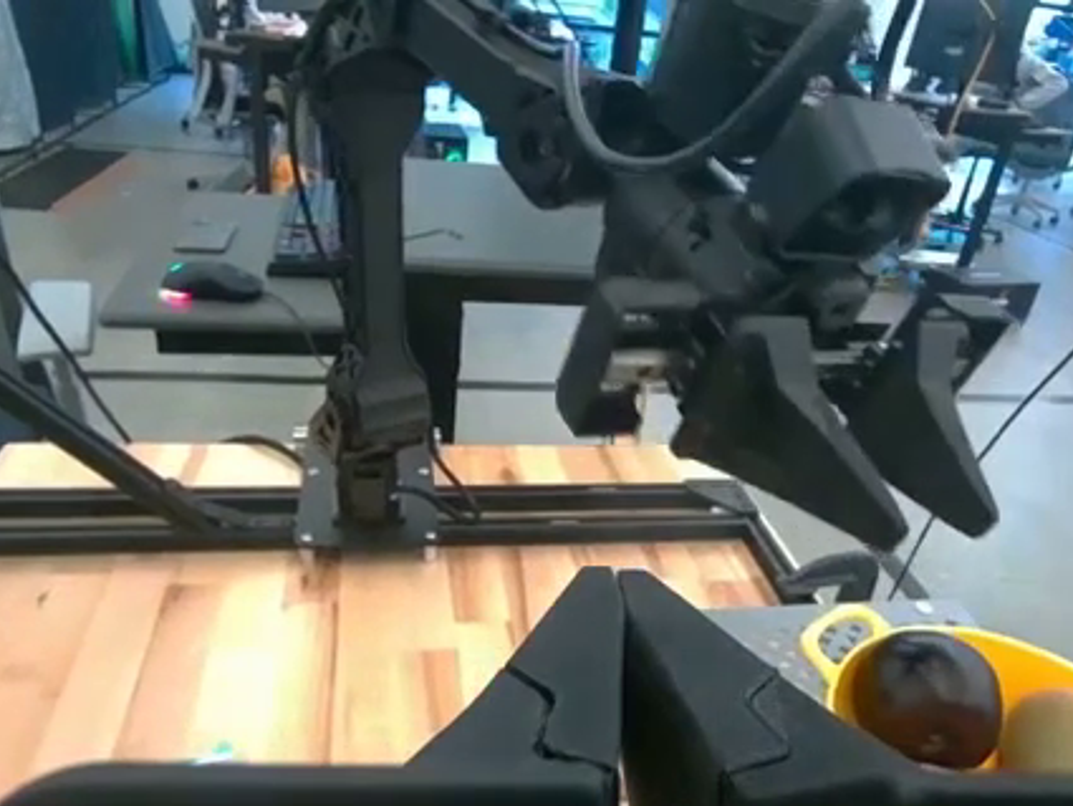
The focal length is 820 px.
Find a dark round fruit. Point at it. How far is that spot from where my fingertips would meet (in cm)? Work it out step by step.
Where the fingertips would meet: pixel (628, 600), depth ≈ 10.9 cm
Dark round fruit: pixel (927, 701), depth ≈ 32.2 cm
Ahead = object depth - fingertip depth = 32.2 - 10.9 = 21.3 cm
Right of the fingertips ≈ 14.0 cm
Down from the fingertips ≈ 7.6 cm
Straight-line distance = √(ahead² + right² + down²) = √(21.3² + 14.0² + 7.6²) = 26.6 cm
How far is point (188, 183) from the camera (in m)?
4.656
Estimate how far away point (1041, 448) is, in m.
3.065
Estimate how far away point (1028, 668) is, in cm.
37.0
